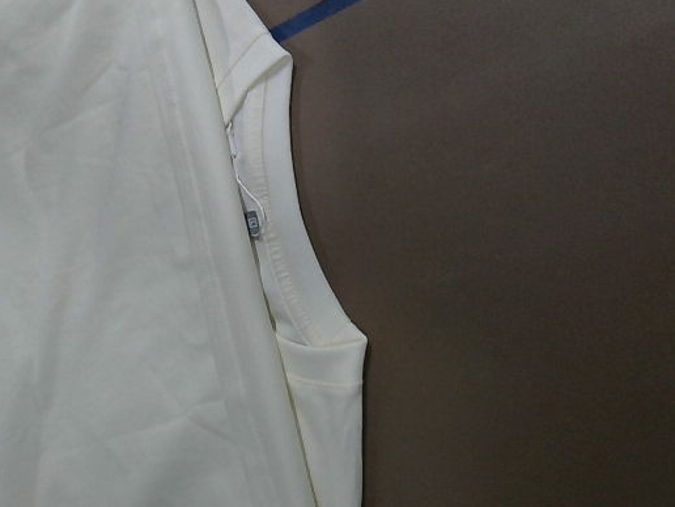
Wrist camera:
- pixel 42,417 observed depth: 16.9 in
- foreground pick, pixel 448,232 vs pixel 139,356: pixel 448,232
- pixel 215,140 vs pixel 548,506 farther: pixel 215,140
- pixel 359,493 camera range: 12.6 in
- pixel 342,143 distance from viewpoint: 12.8 in
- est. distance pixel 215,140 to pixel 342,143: 3.2 in
